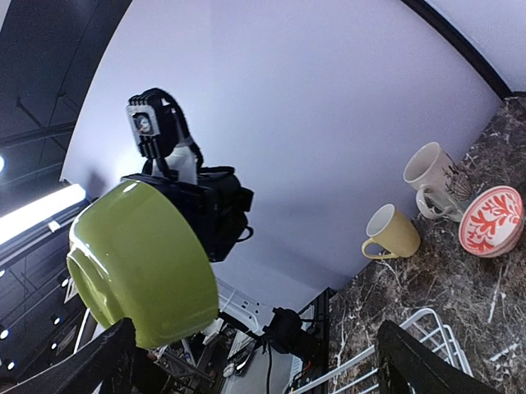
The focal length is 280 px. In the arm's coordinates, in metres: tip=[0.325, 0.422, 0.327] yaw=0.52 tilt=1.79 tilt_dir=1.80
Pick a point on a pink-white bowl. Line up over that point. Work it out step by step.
Pink-white bowl: pixel (491, 225)
Going straight down, the gripper lands: below the picture
Error right in the picture ~ 0.214 m
Error up in the picture ~ 0.236 m
Picture right, in the arm's axes = (cos(yaw), sin(yaw)) = (cos(0.52), sin(0.52)) = (0.868, 0.497)
Picture up, in the arm's axes = (-sin(yaw), cos(yaw)) = (-0.497, 0.868)
Move = error right * picture right + error up * picture up = 0.214 * (0.868, 0.497) + 0.236 * (-0.497, 0.868) = (0.068, 0.311) m
New position = tip + move = (0.325, 0.422) + (0.068, 0.311) = (0.393, 0.733) m
Distance to move = sqrt(0.068**2 + 0.311**2) = 0.318 m
Lined up to begin with (within 0.02 m)? 0.318 >= 0.02, so no
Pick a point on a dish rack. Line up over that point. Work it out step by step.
Dish rack: pixel (424, 324)
Going straight down, the gripper lands: below the picture
Error right in the picture ~ 0.026 m
Error up in the picture ~ 0.257 m
Picture right, in the arm's axes = (cos(yaw), sin(yaw)) = (cos(0.52), sin(0.52)) = (0.868, 0.497)
Picture up, in the arm's axes = (-sin(yaw), cos(yaw)) = (-0.497, 0.868)
Move = error right * picture right + error up * picture up = 0.026 * (0.868, 0.497) + 0.257 * (-0.497, 0.868) = (-0.105, 0.236) m
New position = tip + move = (0.325, 0.422) + (-0.105, 0.236) = (0.220, 0.658) m
Distance to move = sqrt((-0.105)**2 + 0.236**2) = 0.258 m
Lined up to begin with (within 0.02 m)? 0.258 >= 0.02, so no
